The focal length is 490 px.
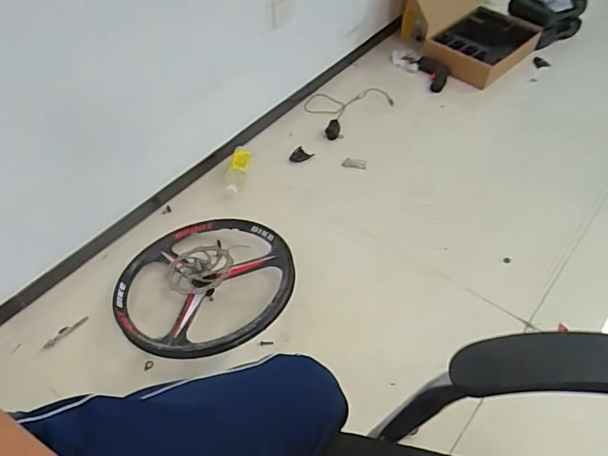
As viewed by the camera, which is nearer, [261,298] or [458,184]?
[261,298]

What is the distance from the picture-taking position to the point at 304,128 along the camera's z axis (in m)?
1.59

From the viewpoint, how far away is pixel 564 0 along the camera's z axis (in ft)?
6.09

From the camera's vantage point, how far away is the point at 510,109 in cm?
176.1

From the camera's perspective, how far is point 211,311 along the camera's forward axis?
3.807 ft

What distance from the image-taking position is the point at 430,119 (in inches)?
66.70

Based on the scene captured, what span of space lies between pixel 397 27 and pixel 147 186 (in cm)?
130.9

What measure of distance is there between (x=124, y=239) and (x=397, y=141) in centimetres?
90.2

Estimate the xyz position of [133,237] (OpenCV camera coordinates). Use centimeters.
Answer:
(-44.3, 2.4, 123.4)

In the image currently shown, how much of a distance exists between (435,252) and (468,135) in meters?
0.51

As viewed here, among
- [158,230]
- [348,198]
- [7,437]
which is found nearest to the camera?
[7,437]

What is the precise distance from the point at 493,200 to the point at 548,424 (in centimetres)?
60.9

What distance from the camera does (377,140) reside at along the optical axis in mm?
1607

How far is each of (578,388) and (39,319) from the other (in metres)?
1.07

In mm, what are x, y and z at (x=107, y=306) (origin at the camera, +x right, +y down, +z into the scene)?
(-459, 184, 1094)

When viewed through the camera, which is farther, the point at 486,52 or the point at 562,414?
the point at 486,52

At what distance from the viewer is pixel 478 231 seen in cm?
134.3

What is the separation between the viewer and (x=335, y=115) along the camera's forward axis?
5.640ft

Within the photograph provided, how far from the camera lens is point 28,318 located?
105.2 centimetres

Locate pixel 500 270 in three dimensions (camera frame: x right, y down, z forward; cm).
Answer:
(49.5, 11.2, 126.7)

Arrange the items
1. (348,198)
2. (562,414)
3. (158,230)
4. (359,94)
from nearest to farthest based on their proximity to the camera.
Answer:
(562,414) → (158,230) → (348,198) → (359,94)

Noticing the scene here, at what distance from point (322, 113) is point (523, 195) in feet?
2.20

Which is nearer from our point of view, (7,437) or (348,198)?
(7,437)
